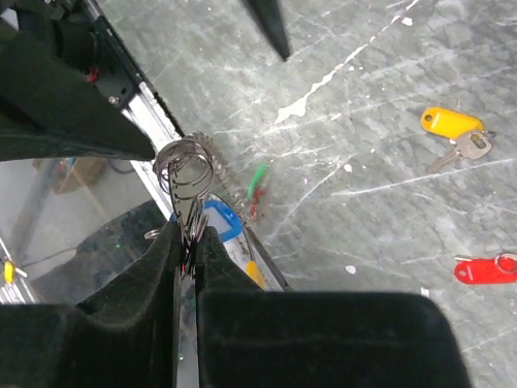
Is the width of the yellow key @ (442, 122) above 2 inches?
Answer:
No
